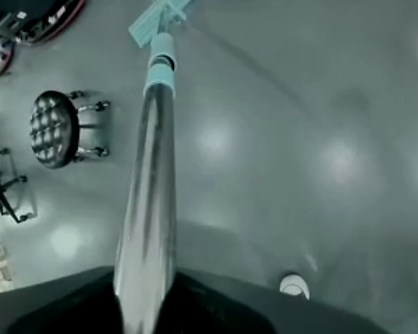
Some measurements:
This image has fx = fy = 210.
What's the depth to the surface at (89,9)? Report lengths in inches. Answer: 30.5 in.
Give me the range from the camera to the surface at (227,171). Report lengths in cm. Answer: 74.8 cm.
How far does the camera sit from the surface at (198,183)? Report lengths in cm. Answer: 78.7 cm.
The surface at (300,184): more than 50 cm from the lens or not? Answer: Yes.
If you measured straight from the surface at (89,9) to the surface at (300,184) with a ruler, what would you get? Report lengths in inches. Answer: 47.3 in.
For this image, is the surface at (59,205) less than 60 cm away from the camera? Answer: No.
